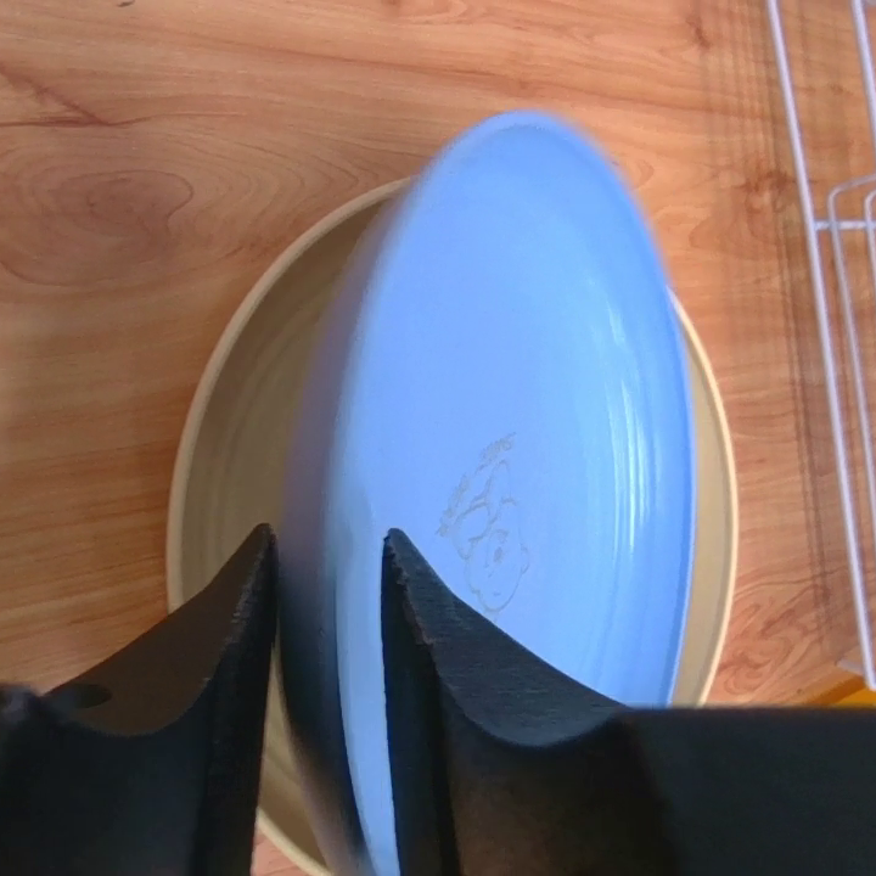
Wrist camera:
> Give the horizontal offset in the image from the fingertips to the blue plate at (531,419). Give it in centimeters.
5.3 centimetres right
> lateral delta fingertips to the cream plate at (230,439)
Give it in centimeters.
2.5 centimetres left
> Teleop check — nudging the hand 2 centimetres forward, would it still be short of the cream plate at (230,439)?
yes
> How far must the end effector move forward until its tips are level with the blue plate at (531,419)? Give it in centimeters.
6.0 centimetres
